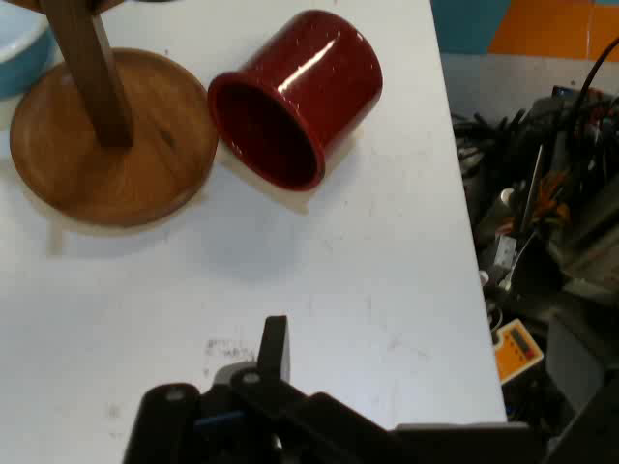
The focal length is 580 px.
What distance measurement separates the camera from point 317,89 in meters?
0.377

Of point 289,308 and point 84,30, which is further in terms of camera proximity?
point 289,308

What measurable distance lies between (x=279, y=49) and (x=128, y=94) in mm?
136

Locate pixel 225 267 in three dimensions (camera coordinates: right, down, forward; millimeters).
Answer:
(-60, 26, 418)

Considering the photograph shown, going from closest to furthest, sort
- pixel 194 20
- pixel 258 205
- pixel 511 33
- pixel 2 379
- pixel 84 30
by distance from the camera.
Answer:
1. pixel 84 30
2. pixel 2 379
3. pixel 258 205
4. pixel 194 20
5. pixel 511 33

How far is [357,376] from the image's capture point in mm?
394

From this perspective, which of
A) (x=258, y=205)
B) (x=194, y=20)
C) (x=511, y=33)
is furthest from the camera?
(x=511, y=33)

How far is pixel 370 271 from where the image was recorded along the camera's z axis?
1.395 feet

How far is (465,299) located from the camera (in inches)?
16.62

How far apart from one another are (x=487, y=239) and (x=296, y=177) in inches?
19.60

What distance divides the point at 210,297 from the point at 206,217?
0.205 ft

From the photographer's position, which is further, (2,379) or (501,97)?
(501,97)

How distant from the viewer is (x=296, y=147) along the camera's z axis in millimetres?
454

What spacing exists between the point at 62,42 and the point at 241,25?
21.4cm

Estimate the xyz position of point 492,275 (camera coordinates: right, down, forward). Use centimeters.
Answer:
(24.5, 6.0, 78.9)

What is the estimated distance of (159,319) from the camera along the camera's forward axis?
0.399m

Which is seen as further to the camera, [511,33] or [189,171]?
[511,33]

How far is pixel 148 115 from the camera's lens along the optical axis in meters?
0.445

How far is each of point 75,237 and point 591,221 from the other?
22.87 inches

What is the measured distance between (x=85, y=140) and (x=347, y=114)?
19.4 centimetres

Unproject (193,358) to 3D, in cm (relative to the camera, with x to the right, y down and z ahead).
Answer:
(-7.7, 8.4, 39.0)

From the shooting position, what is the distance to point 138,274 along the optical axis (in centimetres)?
41.3

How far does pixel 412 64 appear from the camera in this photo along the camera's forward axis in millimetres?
507
